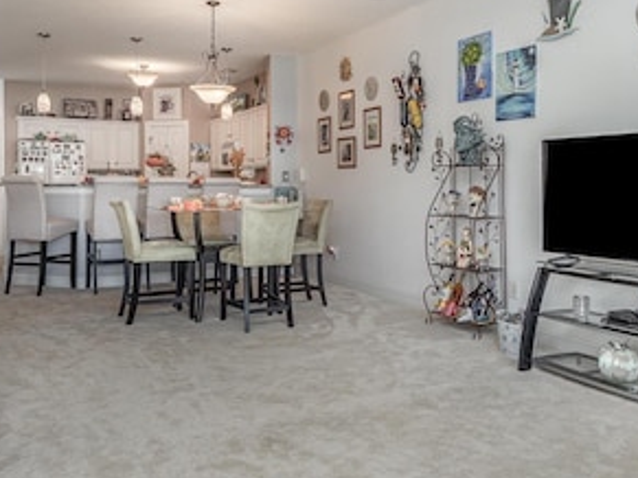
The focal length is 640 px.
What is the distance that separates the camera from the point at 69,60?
803cm

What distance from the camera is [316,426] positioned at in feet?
9.69

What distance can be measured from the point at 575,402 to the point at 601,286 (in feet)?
3.25

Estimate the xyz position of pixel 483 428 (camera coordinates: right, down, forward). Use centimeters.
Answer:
(74, 83, 291)

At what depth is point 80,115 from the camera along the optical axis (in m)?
10.1

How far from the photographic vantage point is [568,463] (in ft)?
8.29

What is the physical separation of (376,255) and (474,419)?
10.6 ft

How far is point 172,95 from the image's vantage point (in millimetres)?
10032

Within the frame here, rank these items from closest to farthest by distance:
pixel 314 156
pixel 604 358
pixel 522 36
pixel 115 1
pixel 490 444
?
pixel 490 444, pixel 604 358, pixel 522 36, pixel 115 1, pixel 314 156

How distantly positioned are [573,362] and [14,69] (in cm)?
806

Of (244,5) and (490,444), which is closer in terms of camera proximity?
(490,444)

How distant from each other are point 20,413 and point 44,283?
3755 mm

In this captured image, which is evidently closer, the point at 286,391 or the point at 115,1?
the point at 286,391

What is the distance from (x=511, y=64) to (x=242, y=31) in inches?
118

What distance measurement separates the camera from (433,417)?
3.05 m

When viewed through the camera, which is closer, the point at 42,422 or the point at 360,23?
the point at 42,422

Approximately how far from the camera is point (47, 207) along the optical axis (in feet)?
21.4

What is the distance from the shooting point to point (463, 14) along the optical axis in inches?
192

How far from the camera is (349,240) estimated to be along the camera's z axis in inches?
260

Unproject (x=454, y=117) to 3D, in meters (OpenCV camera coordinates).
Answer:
(1.09, -0.97, 5.01)

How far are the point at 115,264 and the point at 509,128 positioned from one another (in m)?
4.28

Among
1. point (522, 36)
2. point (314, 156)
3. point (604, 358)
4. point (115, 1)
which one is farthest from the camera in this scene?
point (314, 156)

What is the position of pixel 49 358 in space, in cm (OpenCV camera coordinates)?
(-163, 71, 409)
